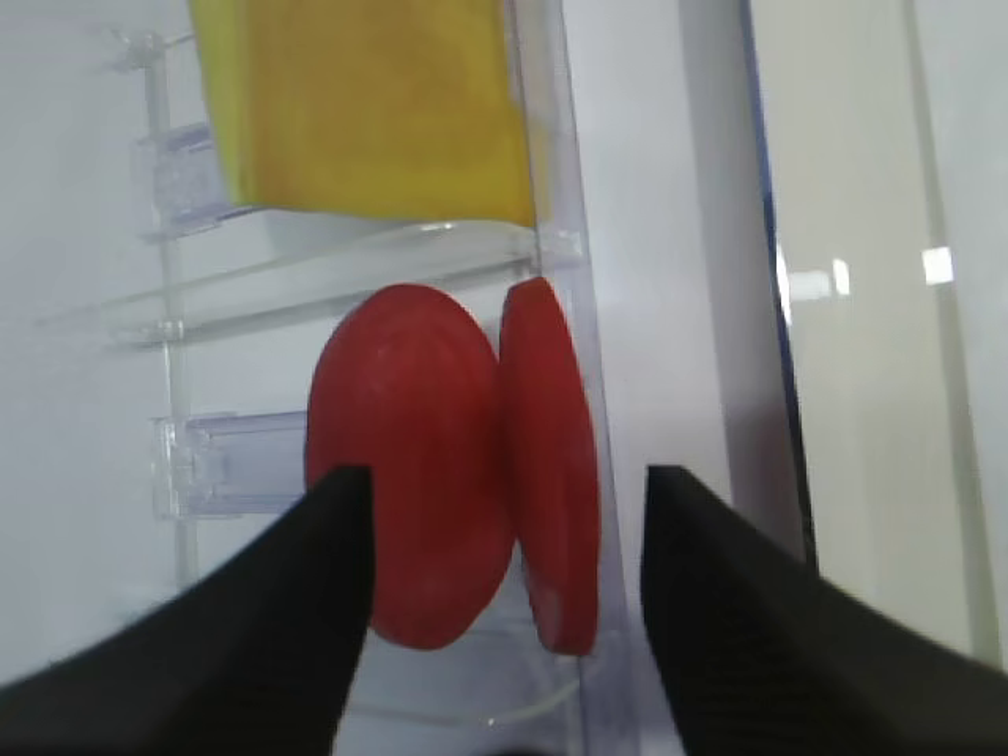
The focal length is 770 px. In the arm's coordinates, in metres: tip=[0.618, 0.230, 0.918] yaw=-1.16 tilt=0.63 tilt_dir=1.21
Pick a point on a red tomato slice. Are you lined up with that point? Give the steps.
Red tomato slice: pixel (403, 402)
Going straight down, the gripper lands at: (570, 499)
Offset right in the picture: about -0.048 m
Offset up in the picture: about 0.017 m
Picture right, in the arm's axes = (cos(yaw), sin(yaw)) = (cos(-1.16), sin(-1.16)) = (0.399, -0.917)
Picture up, in the arm's axes = (-sin(yaw), cos(yaw)) = (0.917, 0.399)
Move = offset right * picture right + offset up * picture up = -0.048 * (0.399, -0.917) + 0.017 * (0.917, 0.399) = (-0.004, 0.051) m
Goal = tip + move = (0.618, 0.230) + (-0.004, 0.051) = (0.614, 0.281) m
Length of the move = sqrt((-0.004)^2 + 0.051^2) = 0.051 m
Lined up (within 0.02 m)? 0.051 >= 0.02, so no
